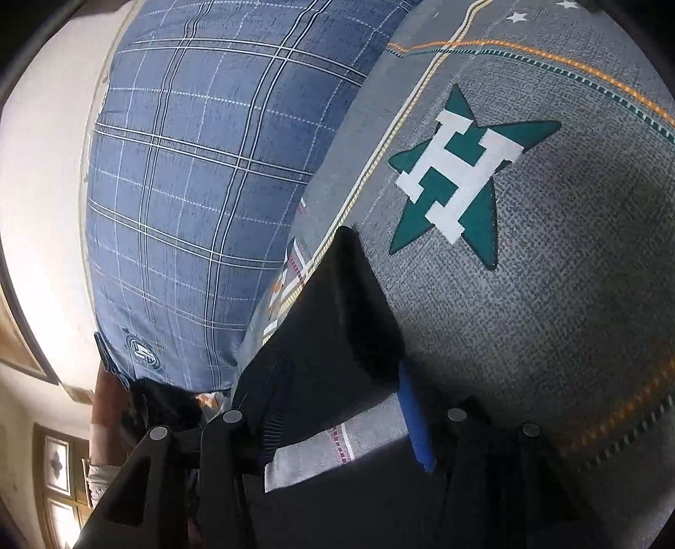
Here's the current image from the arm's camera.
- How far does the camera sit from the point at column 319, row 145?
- 11.4 in.
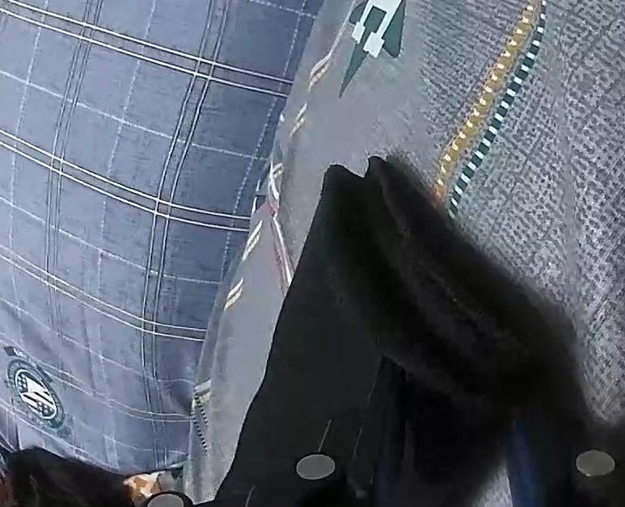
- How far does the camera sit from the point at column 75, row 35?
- 18.5 in.
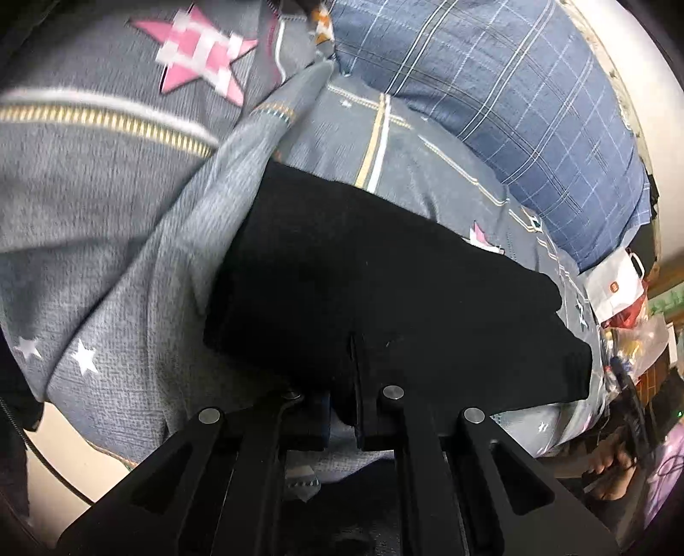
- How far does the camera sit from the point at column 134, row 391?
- 3.3 in.
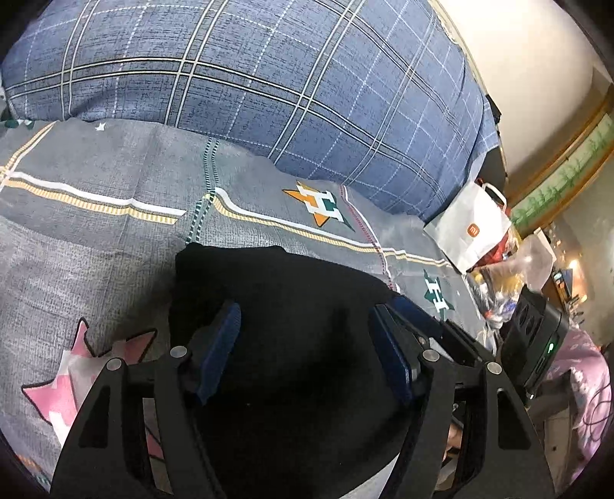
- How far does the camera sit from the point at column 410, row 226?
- 19.1 in.
